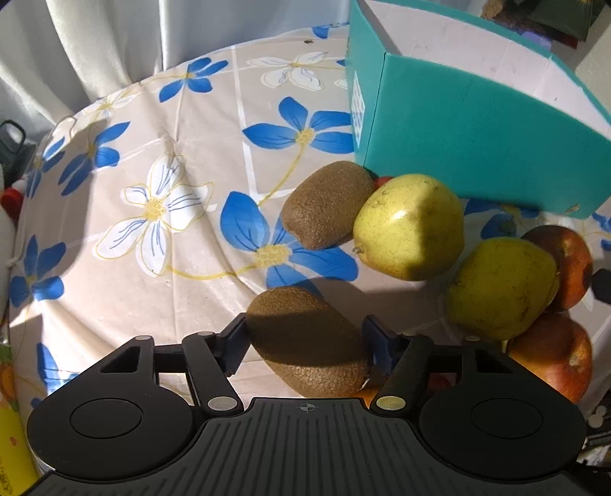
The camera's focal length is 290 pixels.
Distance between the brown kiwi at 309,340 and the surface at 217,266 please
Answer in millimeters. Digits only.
88
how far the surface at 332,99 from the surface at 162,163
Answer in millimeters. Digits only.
179
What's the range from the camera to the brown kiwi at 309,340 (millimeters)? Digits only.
124
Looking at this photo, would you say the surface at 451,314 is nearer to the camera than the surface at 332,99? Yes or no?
Yes
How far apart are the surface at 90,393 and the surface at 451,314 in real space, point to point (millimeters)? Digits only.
171
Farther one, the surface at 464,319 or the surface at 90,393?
surface at 464,319
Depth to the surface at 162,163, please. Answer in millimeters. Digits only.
223
